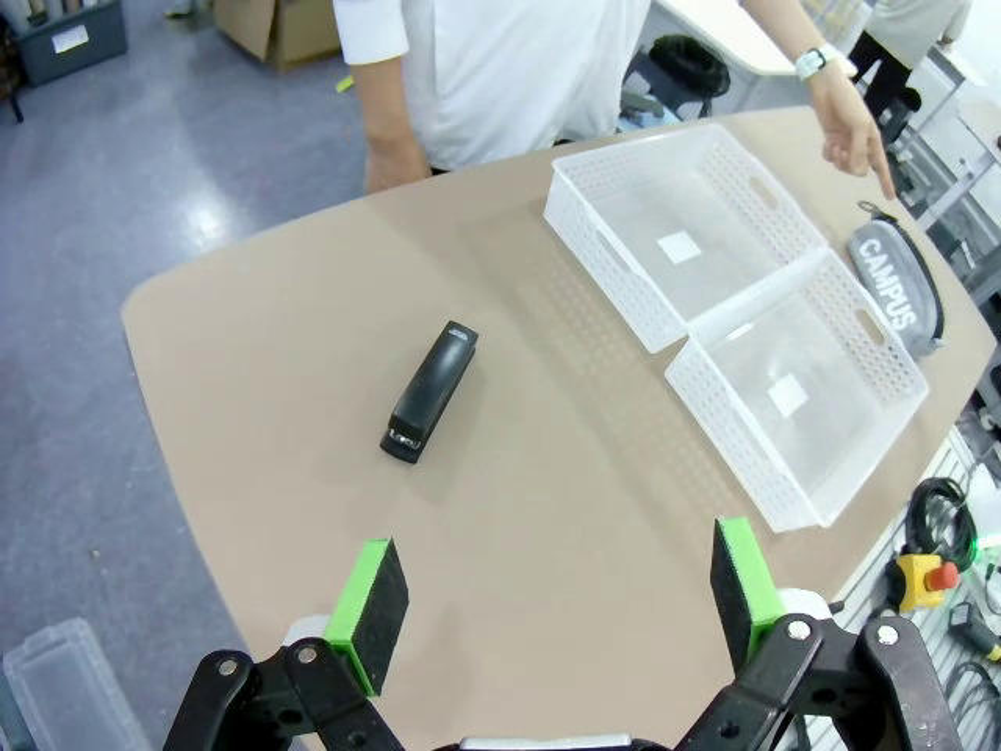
Give me the longest visible dimension of the black stapler at pixel (418, 410). A rough figure will do.
At its longest, the black stapler at pixel (418, 410) measures roughly 12 cm.
What's the grasp width for the black stapler at pixel (418, 410)? A rough figure will do.
Side to side, the width of the black stapler at pixel (418, 410) is about 3 cm.
The grey pouch at pixel (892, 266) vs the small white label at pixel (787, 395), which is nearer the lens?
Out of the grey pouch at pixel (892, 266) and the small white label at pixel (787, 395), closest to the camera is the small white label.
Depth of the black stapler at pixel (418, 410) from the viewer? A rough figure will do.
Relative to the camera, the black stapler at pixel (418, 410) sits at a depth of 41 cm.
